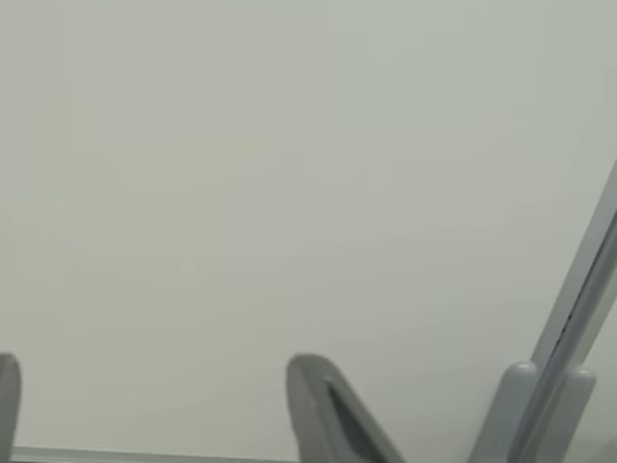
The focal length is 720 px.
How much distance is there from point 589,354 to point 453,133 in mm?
346

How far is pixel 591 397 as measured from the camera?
3.061 feet

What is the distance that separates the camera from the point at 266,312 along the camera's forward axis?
2.511 feet

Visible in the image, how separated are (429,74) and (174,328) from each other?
1.155ft

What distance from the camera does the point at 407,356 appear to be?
2.740 ft

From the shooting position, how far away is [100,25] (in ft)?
2.045

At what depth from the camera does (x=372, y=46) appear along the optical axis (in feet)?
2.291

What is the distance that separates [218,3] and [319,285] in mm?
298

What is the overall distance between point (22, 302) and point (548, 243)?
56.2 cm

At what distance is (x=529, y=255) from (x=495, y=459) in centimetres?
27.4

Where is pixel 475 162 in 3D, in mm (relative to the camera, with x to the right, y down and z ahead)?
(163, -66, 769)

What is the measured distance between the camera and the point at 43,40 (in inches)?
24.15

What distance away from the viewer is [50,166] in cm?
65.0

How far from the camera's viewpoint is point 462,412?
88.6 cm

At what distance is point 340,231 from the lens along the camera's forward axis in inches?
29.78

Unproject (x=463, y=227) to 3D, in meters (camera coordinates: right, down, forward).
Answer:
(0.159, -0.001, 0.793)

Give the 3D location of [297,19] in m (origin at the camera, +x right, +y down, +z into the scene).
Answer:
(-0.012, -0.186, 0.670)
